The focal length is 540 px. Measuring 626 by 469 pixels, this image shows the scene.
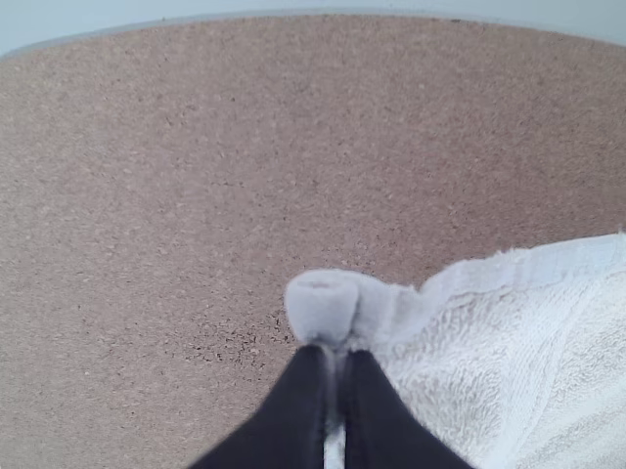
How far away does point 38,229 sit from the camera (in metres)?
0.176

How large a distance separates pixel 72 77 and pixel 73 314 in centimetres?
9.0

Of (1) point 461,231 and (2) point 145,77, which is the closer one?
(2) point 145,77

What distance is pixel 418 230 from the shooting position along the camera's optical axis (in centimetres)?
19.8

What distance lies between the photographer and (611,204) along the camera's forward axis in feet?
0.688

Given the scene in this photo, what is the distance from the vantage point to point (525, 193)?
203mm

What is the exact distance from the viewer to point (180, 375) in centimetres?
19.2

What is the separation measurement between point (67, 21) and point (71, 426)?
165mm

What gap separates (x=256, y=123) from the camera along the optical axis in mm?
183

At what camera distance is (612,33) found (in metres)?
0.200

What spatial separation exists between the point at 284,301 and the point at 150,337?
0.053m

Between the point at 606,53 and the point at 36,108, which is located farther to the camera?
the point at 606,53

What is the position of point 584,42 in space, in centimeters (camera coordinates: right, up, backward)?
(10.9, 8.9, -19.8)

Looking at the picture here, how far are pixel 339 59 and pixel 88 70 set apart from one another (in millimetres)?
94

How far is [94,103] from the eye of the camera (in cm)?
17.3

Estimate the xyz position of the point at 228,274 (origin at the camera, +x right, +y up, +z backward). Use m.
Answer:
(-0.039, -0.011, -0.190)

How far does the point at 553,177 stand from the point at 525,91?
37 mm

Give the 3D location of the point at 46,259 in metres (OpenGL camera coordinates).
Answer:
(-0.111, -0.006, -0.178)

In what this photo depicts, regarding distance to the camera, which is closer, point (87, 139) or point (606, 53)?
point (87, 139)

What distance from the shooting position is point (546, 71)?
7.75 inches

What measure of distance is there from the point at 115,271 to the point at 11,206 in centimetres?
5.3
